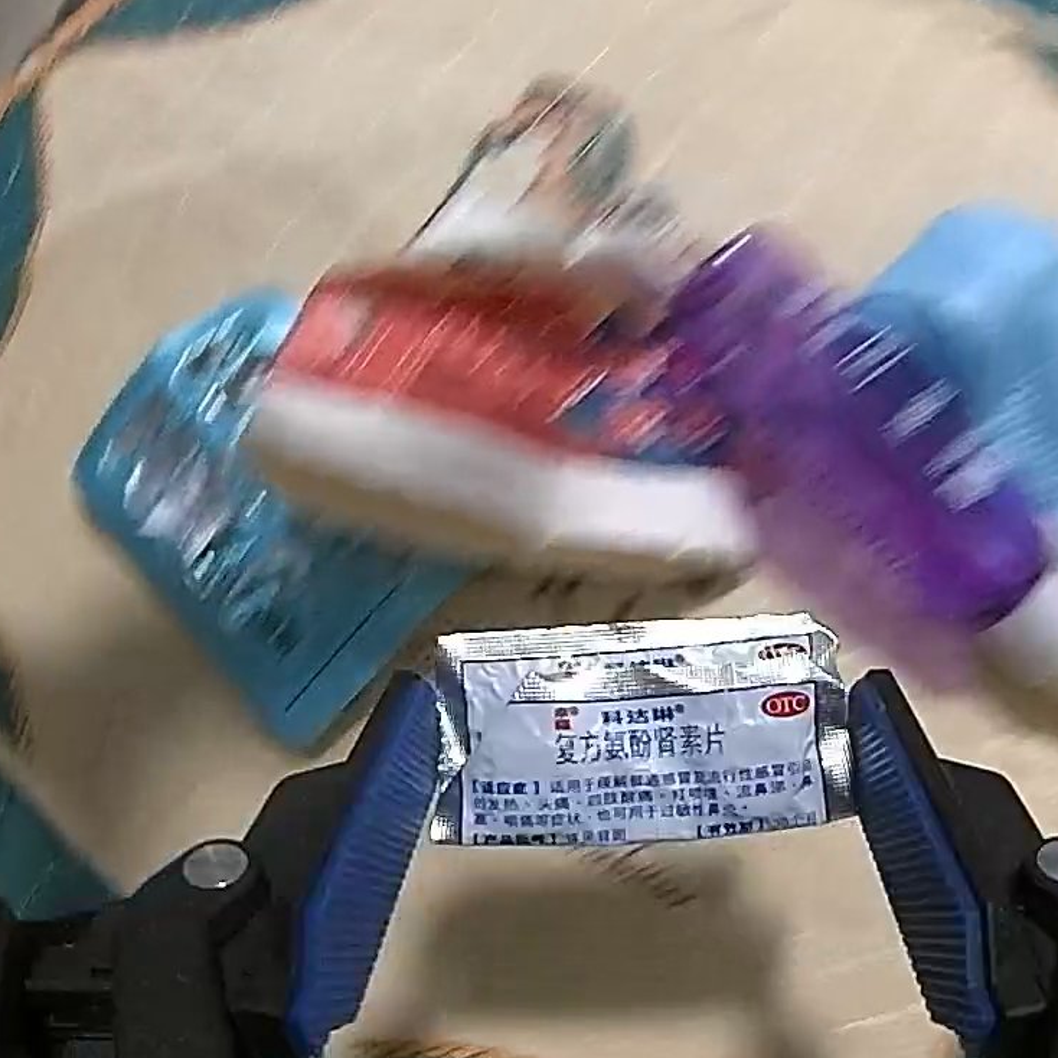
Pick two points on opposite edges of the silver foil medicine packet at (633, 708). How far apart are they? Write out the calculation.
Real span ~ 3.0 cm
Edges: (628, 623), (643, 848)
Span in pixels = sqrt((643 - 628)**2 + (848 - 623)**2) = 225 px
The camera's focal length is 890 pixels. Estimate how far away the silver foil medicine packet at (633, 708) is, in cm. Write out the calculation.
Depth = focal length * real span / span in pixels = 890 * 3.0 / 225 = 11.9 cm
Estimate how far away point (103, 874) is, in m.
0.149
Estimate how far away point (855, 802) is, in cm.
11.0
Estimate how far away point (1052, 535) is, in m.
0.160
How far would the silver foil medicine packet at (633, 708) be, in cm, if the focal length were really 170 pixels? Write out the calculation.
Depth = focal length * real span / span in pixels = 170 * 3.0 / 225 = 2.3 cm
